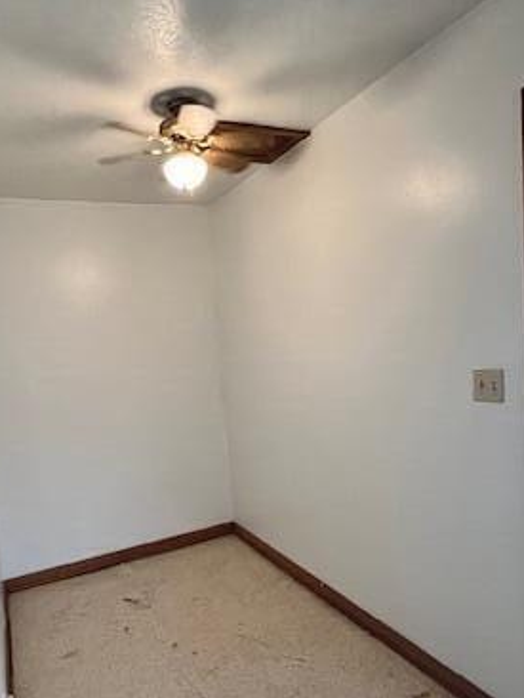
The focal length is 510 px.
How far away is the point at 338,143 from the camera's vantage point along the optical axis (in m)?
2.31

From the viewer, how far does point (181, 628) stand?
238 centimetres

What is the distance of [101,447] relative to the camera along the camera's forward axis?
311cm

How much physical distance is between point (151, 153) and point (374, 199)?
98 cm

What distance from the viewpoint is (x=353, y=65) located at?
1.95 m

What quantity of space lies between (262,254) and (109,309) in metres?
1.00

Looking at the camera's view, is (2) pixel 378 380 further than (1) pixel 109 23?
Yes

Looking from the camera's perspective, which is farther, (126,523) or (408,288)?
(126,523)

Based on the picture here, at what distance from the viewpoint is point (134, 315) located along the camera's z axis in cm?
322

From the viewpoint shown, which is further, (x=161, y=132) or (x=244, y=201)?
(x=244, y=201)

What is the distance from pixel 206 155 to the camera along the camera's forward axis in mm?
2466

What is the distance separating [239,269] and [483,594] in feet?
6.94

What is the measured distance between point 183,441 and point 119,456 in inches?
17.7

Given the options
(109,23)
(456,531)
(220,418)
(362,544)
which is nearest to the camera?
(109,23)

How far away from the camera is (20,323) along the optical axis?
9.43 feet

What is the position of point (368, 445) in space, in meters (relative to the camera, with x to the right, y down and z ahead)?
(0.46, 0.43, 2.27)

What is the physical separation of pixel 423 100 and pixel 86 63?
114 centimetres

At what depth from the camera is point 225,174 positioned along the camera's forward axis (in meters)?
2.87

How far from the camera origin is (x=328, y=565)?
2569mm

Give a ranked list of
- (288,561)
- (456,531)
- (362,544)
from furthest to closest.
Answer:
(288,561) > (362,544) > (456,531)

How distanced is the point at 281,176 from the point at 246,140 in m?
0.38

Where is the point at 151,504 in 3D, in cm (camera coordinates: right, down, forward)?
(-74, 104, 327)

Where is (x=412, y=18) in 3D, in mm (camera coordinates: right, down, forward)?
(452, -1005, 1727)
